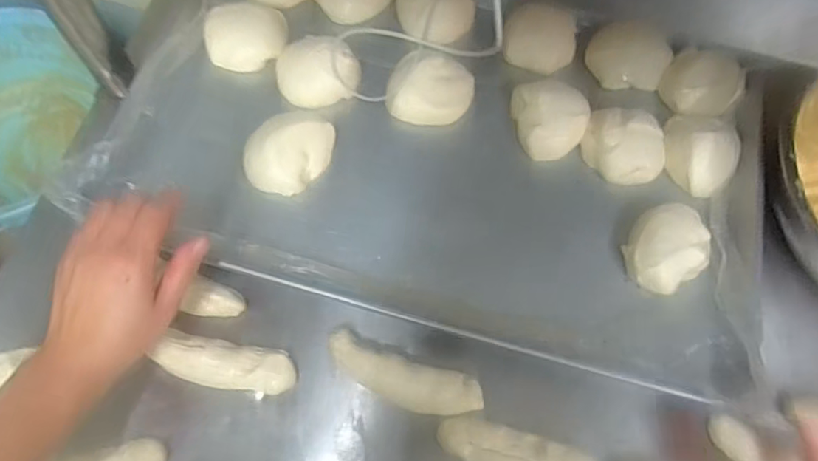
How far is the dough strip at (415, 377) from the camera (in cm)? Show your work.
Edge pixels: (328, 346), (484, 407)
Physical size ~ 14.3 cm
Apparent size = sqrt((484 - 328)**2 + (407 - 346)**2) = 168 px
Focal length ~ 560 px
Distance = focal length * physical size / apparent size = 560 * 14.3 / 168 = 47.7 cm
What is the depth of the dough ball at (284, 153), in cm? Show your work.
Edge pixels: (243, 153), (332, 153)
Physical size ~ 8.6 cm
Apparent size = 332 - 243 = 89 px
Distance = focal length * physical size / apparent size = 560 * 8.6 / 89 = 54.1 cm
